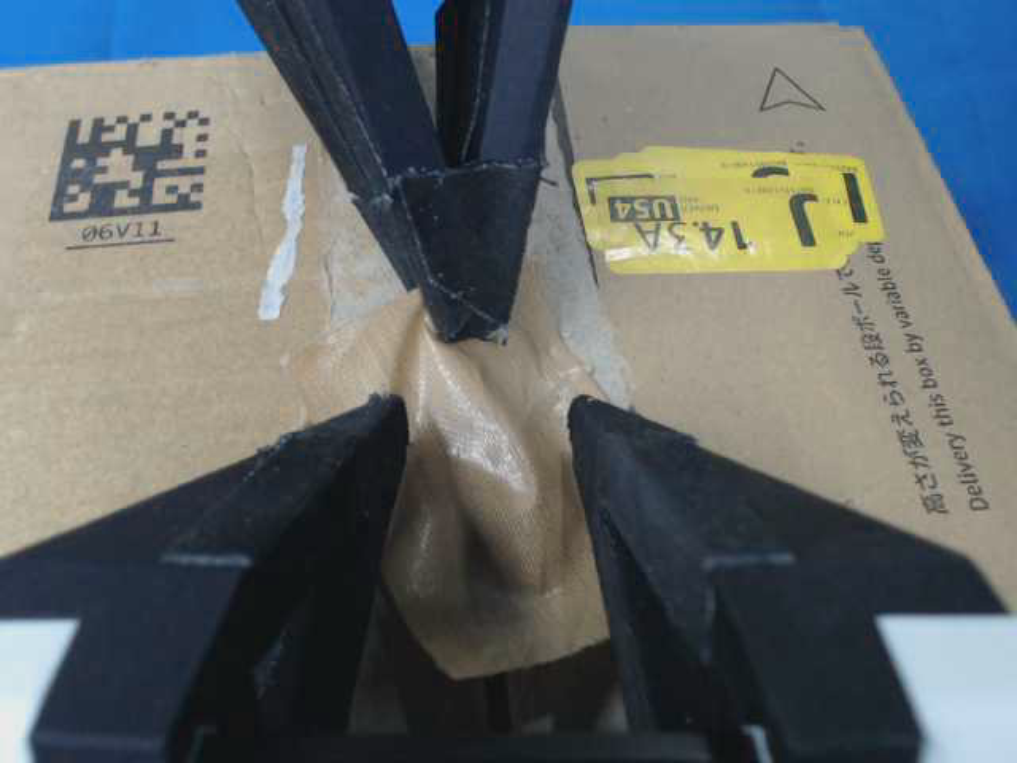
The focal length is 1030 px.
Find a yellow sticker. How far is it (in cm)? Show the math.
Position in the image: (723, 209)
Opposite edges: (580, 210), (879, 210)
Span in pixels = 879 - 580 = 299 px
Physical span ≈ 6.3 cm
Distance = focal length * physical span / span in pixels = 1030 * 6.3 / 299 = 21.7 cm
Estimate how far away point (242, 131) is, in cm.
21.8
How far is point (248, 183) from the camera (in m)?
0.211
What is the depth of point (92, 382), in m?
0.187
